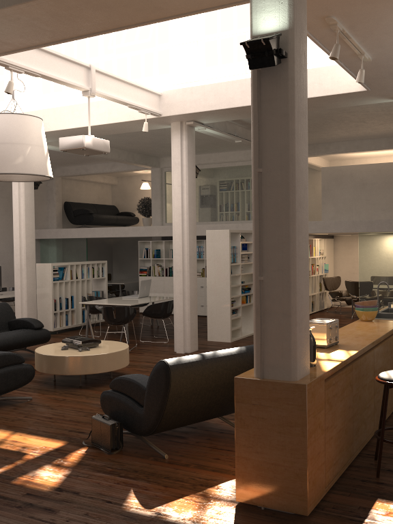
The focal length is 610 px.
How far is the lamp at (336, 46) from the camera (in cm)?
735.6
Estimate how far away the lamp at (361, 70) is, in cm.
846.4
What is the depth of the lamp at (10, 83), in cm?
888.6
